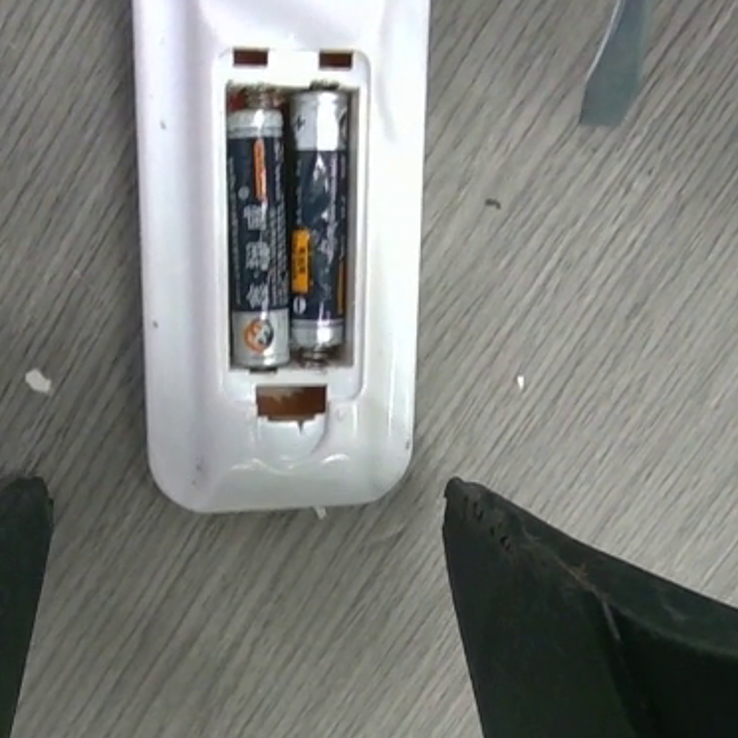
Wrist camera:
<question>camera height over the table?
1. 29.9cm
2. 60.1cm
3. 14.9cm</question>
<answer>3.</answer>
